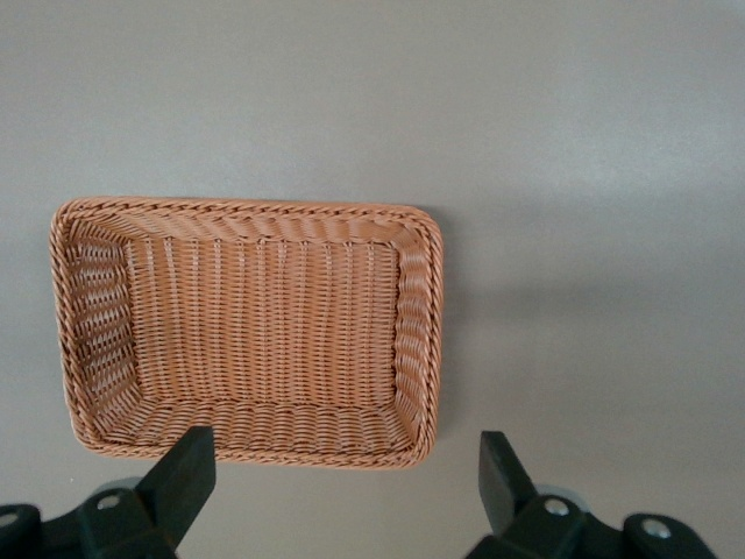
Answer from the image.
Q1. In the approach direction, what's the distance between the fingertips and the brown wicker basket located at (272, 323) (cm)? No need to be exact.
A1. 30 centimeters.

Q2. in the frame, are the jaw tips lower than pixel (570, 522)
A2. No.

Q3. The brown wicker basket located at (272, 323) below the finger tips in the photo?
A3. No.

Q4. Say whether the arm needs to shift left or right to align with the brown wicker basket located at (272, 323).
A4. Left.

